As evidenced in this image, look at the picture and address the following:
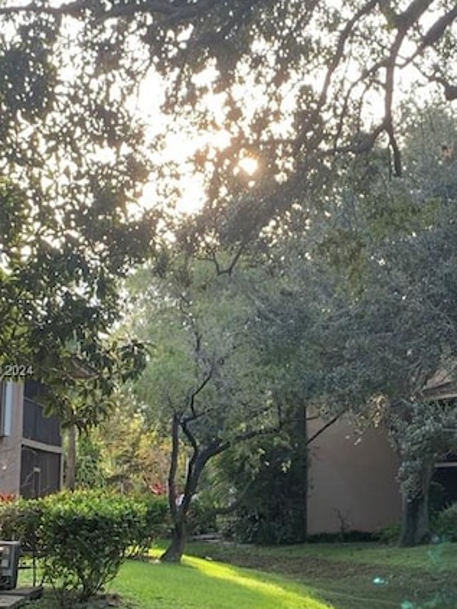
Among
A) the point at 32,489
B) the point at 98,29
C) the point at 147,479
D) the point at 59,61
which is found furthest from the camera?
the point at 147,479

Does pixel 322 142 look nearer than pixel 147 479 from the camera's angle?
Yes

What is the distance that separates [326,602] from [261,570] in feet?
23.6

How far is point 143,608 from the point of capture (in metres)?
12.5

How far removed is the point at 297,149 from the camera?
11845 millimetres

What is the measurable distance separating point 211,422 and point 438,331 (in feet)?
21.3

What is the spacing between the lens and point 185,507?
21.3 metres

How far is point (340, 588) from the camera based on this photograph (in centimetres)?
2227

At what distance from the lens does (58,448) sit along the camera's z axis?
30562 millimetres

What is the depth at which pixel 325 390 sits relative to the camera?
81.7 feet

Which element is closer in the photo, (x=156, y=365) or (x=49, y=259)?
(x=49, y=259)

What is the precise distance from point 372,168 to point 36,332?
7.26 meters

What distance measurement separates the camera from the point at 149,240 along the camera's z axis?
21.3 ft

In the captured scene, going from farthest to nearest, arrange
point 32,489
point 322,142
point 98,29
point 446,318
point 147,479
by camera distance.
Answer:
1. point 147,479
2. point 32,489
3. point 446,318
4. point 322,142
5. point 98,29

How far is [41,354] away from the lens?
6375 millimetres

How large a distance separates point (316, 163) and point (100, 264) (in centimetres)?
616

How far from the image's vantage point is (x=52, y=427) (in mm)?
30120

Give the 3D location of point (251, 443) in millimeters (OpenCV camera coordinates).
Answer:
(675, 4082, 31624)

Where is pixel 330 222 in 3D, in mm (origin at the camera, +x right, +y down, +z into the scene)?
(1349, -1067, 14283)

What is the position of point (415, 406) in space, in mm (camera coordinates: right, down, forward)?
(3972, 2154, 22698)

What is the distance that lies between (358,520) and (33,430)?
41.5 ft

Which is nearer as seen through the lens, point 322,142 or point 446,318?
point 322,142

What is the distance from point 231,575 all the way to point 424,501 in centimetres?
1025
